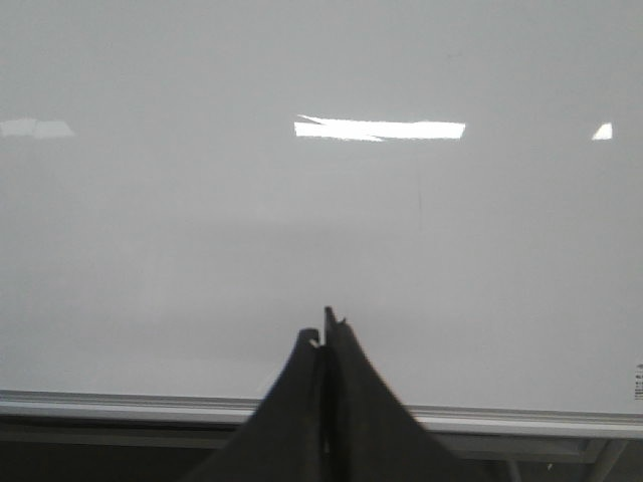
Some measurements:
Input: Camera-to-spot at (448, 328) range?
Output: 363 millimetres.
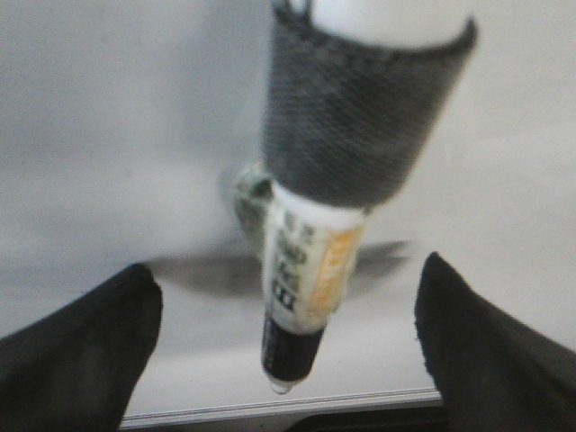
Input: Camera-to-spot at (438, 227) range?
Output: 134 millimetres.
